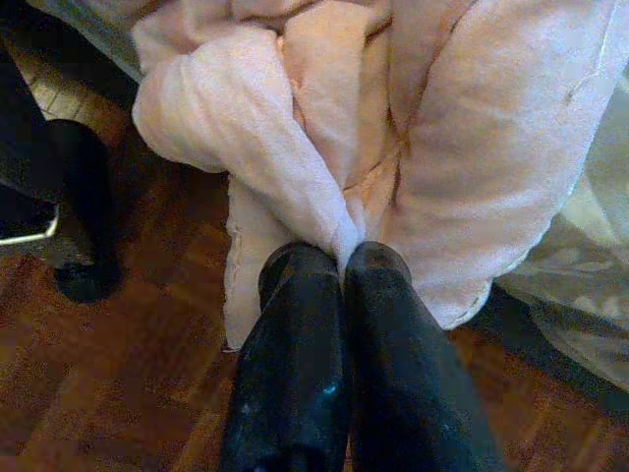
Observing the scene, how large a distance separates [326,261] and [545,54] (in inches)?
2.34

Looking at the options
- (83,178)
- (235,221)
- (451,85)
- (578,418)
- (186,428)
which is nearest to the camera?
(451,85)

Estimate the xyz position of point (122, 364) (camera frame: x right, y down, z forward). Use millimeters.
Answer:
(-268, 184, 549)

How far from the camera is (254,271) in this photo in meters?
0.102

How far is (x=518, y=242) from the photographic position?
0.338 ft

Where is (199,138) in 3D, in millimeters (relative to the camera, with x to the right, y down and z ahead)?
(-25, -21, 85)

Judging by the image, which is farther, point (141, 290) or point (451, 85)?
point (141, 290)

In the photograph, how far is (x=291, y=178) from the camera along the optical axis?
0.084 meters

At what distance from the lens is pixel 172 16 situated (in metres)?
0.100

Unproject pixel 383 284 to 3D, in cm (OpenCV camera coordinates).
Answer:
(1.3, 0.9, 7.1)

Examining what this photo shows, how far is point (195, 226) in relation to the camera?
0.547m

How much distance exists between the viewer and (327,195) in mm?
85

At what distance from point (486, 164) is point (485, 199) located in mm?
10

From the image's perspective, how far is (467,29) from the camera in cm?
7.6

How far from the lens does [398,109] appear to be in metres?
0.099

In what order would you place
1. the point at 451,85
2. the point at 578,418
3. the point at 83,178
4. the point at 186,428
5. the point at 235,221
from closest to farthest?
the point at 451,85 → the point at 235,221 → the point at 83,178 → the point at 186,428 → the point at 578,418

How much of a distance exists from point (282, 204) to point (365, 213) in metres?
0.029

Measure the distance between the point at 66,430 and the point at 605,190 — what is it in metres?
0.665

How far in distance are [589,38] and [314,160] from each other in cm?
6.0

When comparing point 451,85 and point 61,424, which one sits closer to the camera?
point 451,85

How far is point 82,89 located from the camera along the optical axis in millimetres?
473

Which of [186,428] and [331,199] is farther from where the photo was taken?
[186,428]
